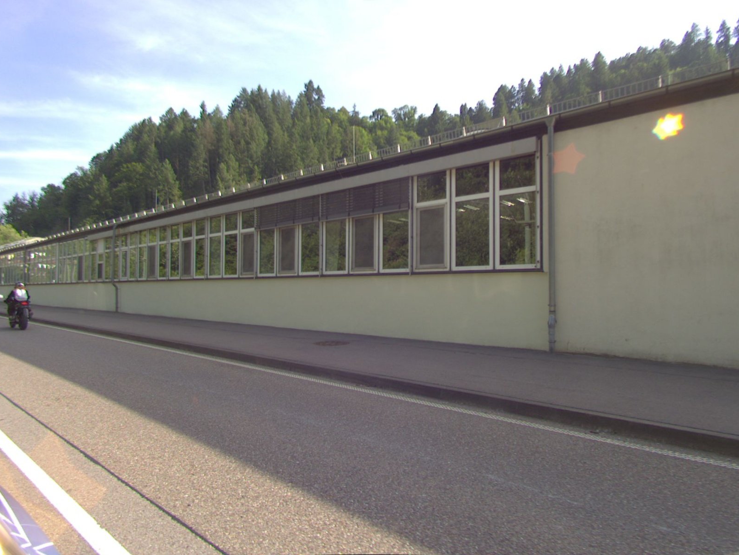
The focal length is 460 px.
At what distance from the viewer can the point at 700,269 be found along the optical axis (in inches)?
268

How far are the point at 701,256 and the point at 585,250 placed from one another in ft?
5.33

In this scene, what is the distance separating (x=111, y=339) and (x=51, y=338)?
1702mm

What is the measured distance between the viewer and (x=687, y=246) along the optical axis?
690 centimetres

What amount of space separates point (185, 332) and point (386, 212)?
6642 millimetres

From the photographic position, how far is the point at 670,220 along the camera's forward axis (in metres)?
7.07

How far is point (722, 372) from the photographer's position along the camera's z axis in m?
6.31

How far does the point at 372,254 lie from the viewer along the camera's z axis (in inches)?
434

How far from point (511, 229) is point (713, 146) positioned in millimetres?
7272

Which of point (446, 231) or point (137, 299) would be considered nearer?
point (446, 231)

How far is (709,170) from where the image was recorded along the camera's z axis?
267 inches

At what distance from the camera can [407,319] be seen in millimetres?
10466

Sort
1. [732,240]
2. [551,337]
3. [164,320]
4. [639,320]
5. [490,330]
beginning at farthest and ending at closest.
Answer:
[164,320] > [490,330] > [551,337] > [639,320] > [732,240]

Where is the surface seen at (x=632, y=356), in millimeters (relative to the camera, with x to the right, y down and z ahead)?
(4218, 1231, 7385)

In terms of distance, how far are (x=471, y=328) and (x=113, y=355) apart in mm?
7421

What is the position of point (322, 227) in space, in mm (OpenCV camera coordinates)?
(-1410, -1454, 13708)

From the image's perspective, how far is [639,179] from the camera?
7386 mm

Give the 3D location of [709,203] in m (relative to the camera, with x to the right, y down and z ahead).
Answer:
(4.99, -1.06, 6.73)

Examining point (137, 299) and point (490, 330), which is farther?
point (137, 299)

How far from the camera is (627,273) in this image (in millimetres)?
7461

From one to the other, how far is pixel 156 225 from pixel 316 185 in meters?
9.64

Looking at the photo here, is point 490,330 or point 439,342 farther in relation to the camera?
point 439,342

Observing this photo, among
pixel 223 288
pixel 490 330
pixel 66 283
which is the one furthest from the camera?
pixel 66 283
